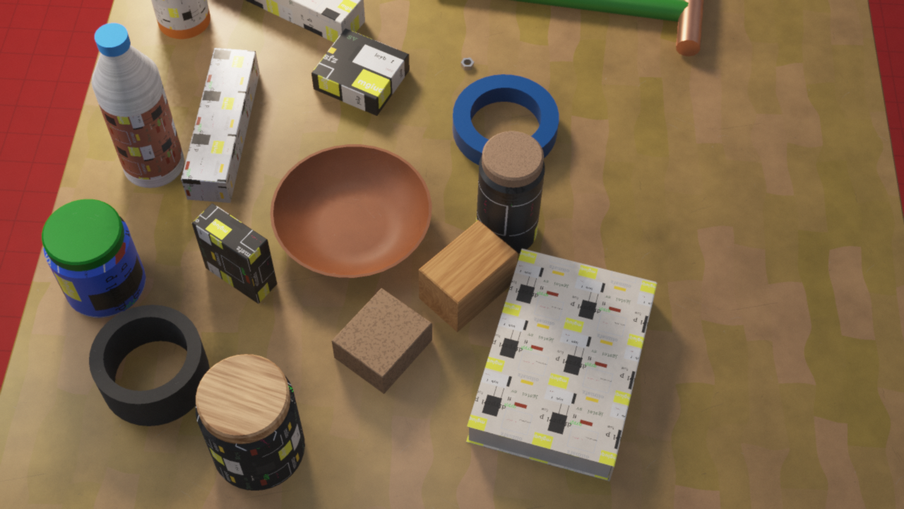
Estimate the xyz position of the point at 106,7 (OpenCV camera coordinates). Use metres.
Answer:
(-0.645, -0.461, 2.255)

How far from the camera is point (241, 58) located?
4.292ft

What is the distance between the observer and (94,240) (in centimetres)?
110.7

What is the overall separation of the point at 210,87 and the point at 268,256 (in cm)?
24.0

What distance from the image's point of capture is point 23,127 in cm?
210.3

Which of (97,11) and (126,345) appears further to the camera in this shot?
(97,11)

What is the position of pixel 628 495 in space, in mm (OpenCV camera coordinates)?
(159, 216, 1087)

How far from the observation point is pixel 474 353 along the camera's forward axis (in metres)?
1.162

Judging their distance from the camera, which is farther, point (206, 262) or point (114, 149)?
point (114, 149)

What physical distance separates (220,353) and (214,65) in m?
0.333

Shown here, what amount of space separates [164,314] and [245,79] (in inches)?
11.72

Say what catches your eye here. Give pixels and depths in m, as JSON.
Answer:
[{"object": "jar", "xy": [250, 422], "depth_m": 0.996}]

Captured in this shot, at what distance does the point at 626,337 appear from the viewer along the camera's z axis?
3.717ft

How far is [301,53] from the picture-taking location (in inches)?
53.61

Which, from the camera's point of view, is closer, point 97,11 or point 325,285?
point 325,285

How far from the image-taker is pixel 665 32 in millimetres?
1384

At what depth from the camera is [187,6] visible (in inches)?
52.48

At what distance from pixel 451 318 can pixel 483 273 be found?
56mm
